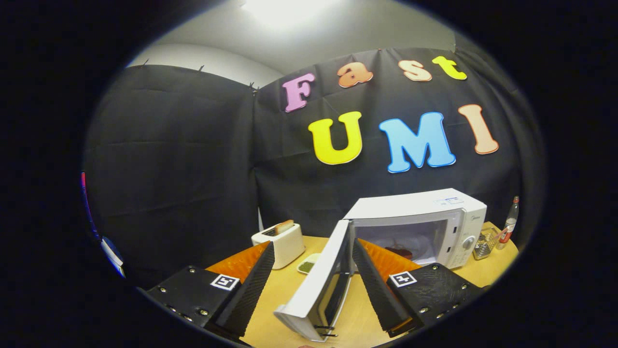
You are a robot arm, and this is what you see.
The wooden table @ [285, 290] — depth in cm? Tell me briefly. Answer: I'd estimate 36.3 cm.
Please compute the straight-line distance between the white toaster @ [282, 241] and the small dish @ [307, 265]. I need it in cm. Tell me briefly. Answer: Just about 13.9 cm.
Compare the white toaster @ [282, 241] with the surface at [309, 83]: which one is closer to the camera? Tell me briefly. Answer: The white toaster @ [282, 241], I think.
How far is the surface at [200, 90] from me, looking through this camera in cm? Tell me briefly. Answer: About 62.2 cm.
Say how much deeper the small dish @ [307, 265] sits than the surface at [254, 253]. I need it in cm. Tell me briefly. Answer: About 38.5 cm.
